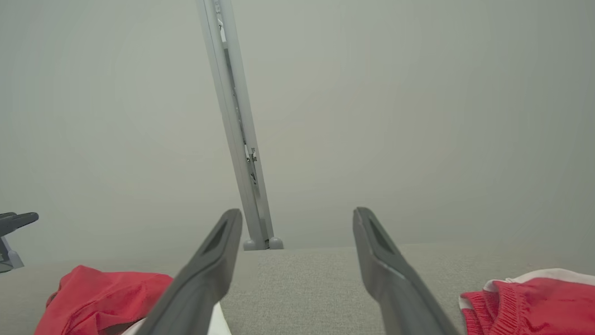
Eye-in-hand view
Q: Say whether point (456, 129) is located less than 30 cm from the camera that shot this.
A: no
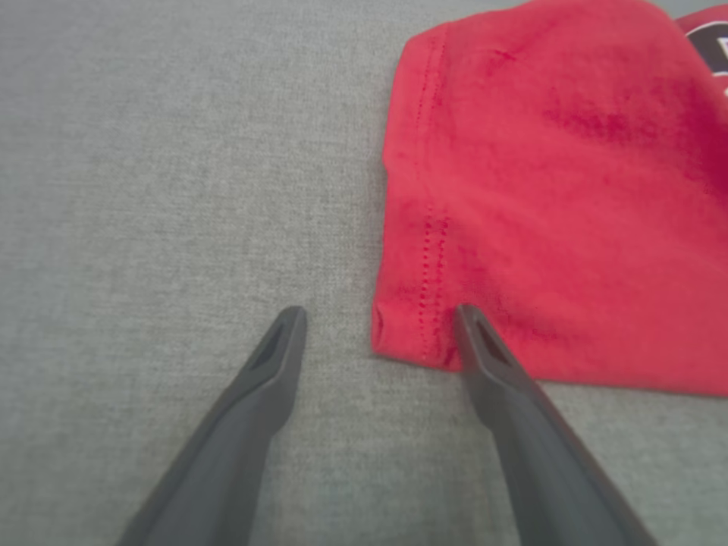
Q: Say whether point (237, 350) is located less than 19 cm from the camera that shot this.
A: yes
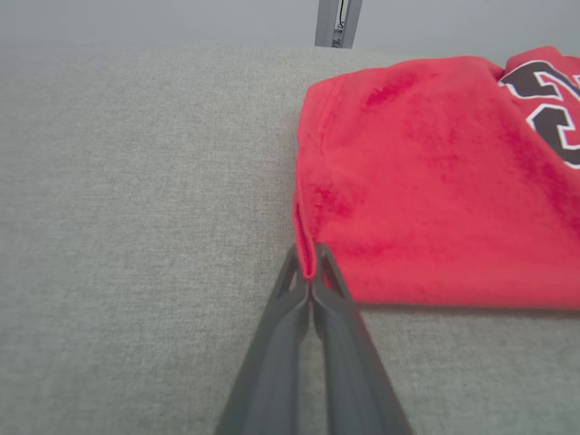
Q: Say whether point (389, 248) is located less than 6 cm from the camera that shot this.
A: no
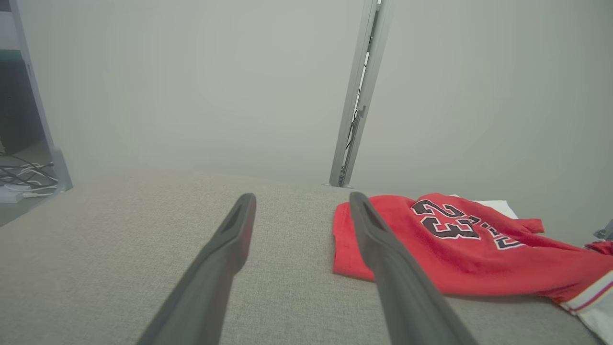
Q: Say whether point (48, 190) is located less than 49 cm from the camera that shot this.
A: no
